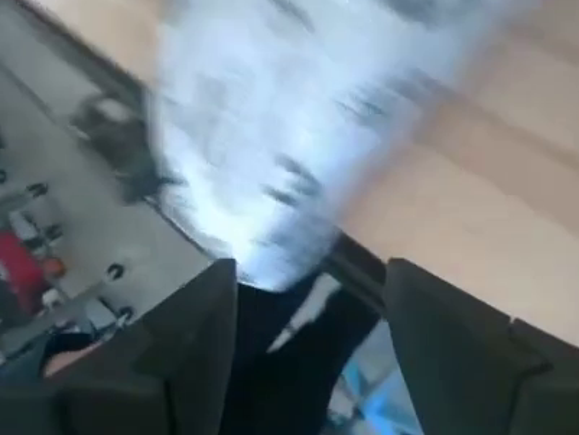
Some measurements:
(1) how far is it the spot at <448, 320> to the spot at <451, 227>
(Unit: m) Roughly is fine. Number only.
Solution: 0.10
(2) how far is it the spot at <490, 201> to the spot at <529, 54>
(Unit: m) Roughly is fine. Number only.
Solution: 0.05
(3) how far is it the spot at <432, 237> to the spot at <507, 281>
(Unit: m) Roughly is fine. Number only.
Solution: 0.03
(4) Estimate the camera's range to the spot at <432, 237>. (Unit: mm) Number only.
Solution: 186
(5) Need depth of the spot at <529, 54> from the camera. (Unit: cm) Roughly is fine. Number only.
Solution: 13
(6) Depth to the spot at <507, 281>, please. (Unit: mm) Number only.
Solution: 172
